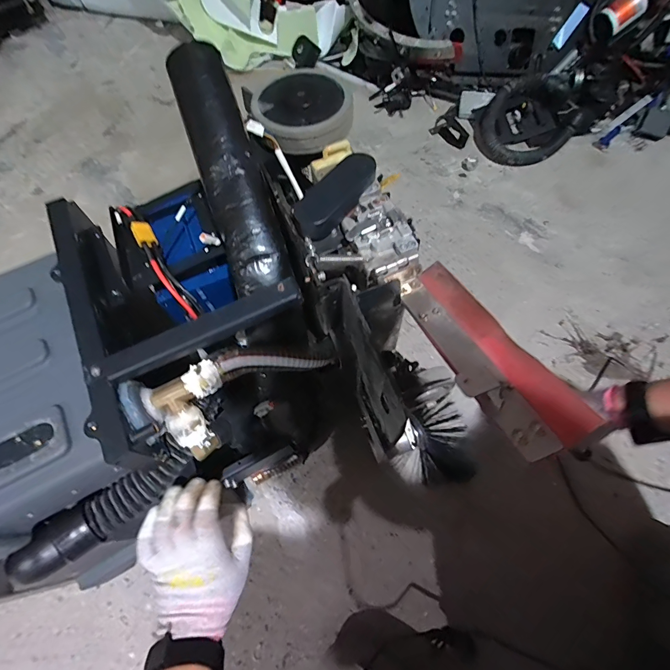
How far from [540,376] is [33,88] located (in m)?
1.681

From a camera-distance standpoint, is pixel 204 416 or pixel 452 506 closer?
pixel 204 416

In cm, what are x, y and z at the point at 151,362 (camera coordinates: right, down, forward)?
(-18.0, 2.7, 35.8)

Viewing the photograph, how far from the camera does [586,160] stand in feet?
3.277

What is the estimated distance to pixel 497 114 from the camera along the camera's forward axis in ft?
3.194

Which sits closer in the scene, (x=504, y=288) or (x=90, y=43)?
(x=504, y=288)

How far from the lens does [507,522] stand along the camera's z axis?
0.657 metres

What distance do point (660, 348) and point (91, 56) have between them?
1.853 m

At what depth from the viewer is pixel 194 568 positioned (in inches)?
14.44

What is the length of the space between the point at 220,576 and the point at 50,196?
1079mm

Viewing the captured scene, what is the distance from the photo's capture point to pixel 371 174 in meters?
0.433

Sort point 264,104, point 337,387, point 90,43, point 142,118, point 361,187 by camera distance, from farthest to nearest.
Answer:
point 90,43 → point 142,118 → point 337,387 → point 264,104 → point 361,187

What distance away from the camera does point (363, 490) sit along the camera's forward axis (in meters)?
0.667

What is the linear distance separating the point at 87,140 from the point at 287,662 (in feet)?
4.489

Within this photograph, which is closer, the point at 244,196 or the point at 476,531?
the point at 244,196

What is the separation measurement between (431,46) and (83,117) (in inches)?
40.76

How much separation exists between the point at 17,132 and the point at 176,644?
1.415 m

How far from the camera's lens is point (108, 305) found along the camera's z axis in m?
0.428

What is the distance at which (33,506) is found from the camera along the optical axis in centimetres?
33.4

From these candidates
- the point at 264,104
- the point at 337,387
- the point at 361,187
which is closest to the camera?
the point at 361,187

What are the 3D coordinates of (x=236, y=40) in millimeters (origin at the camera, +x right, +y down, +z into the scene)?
(-310, -923, 1142)

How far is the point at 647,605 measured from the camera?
0.557 metres

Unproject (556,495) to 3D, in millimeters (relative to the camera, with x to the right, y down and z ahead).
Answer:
(394, 286, 649)
